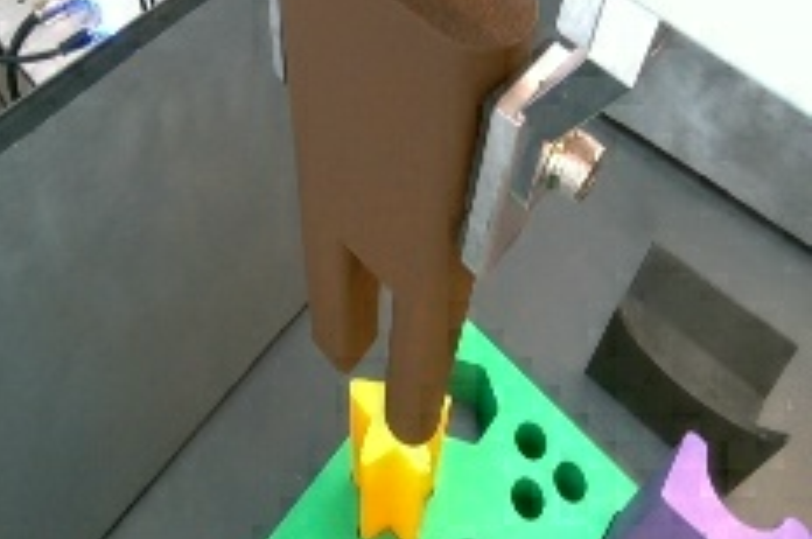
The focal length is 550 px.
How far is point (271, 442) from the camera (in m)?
0.440
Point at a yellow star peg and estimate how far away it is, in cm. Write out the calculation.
Pixel: (397, 481)
Endpoints: (356, 459), (436, 472)
Size in pixels = sqrt((436 - 356)**2 + (472 - 459)**2) = 81 px
Real size ~ 4.0 cm
Depth = focal length * real size / size in pixels = 550 * 4.0 / 81 = 27.2 cm
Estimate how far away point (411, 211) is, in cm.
14.2
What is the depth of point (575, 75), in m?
0.095
